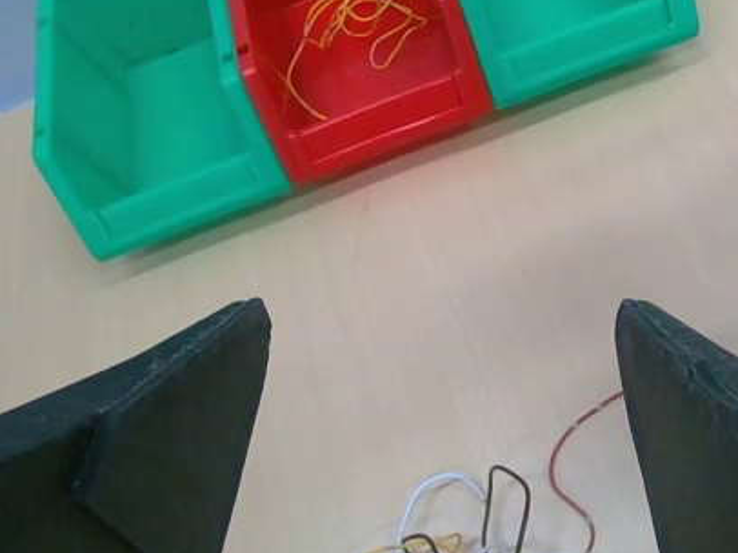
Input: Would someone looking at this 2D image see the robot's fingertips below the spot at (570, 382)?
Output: No.
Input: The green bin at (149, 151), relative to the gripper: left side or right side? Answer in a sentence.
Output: To bring the tool in line with the green bin at (149, 151), nudge it left.
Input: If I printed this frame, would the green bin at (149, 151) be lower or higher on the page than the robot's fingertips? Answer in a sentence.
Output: In the frame, the green bin at (149, 151) appears higher than the robot's fingertips.
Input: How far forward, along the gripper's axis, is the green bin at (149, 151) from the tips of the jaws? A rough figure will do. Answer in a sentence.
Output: Along the tool axis, the green bin at (149, 151) sits beyond the tool tip by 10 in.
